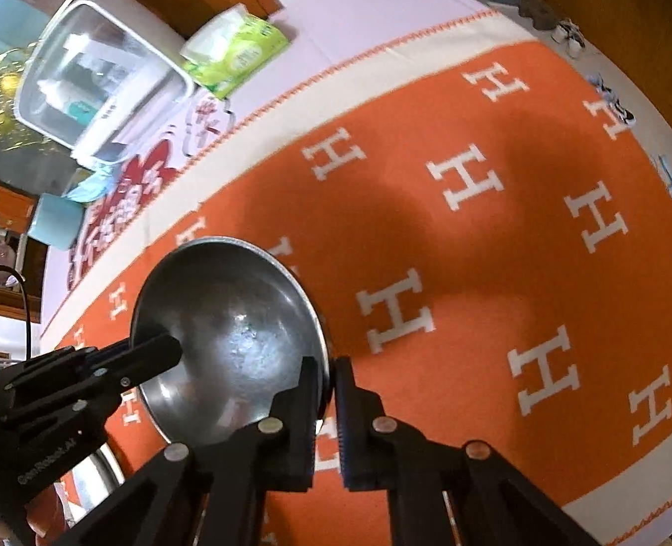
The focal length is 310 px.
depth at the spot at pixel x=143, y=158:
16.6 inches
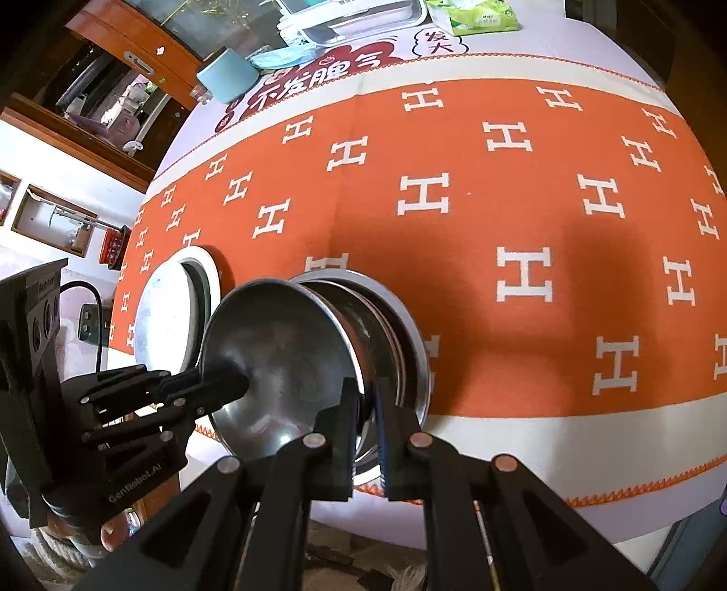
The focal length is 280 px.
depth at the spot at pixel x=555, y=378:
6.5 inches
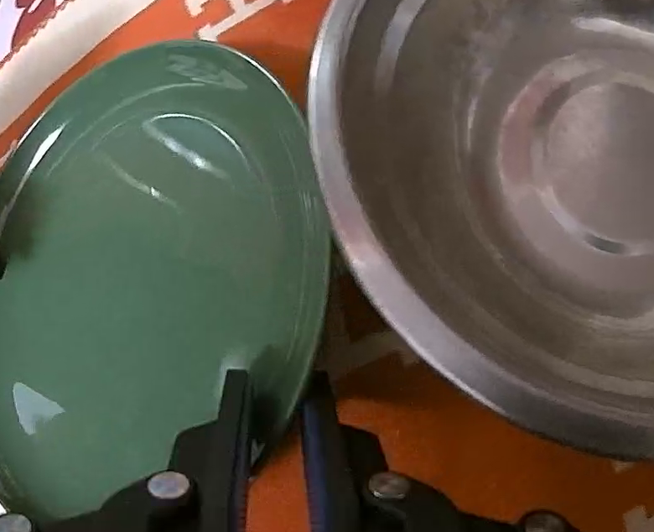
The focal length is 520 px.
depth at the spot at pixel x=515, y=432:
4.9 inches
